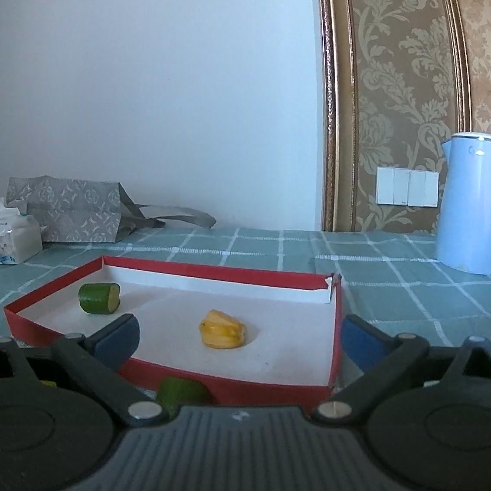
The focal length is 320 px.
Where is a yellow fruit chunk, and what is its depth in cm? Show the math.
Position in the image: (221, 332)
Edges: (201, 322), (244, 343)
Apparent size = sqrt((244 - 201)^2 + (343 - 322)^2) = 48 px
Actual size: about 4.3 cm
Depth = focal length * actual size / apparent size = 320 * 4.3 / 48 = 28.7 cm
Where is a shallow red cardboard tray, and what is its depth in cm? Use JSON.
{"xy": [265, 289], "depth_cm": 37.2}
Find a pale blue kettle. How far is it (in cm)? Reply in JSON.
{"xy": [479, 228], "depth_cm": 42.3}
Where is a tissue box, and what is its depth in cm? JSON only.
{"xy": [11, 240], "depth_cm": 45.7}
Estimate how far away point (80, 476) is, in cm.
3.6
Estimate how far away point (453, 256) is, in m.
0.460
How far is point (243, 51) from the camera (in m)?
0.745
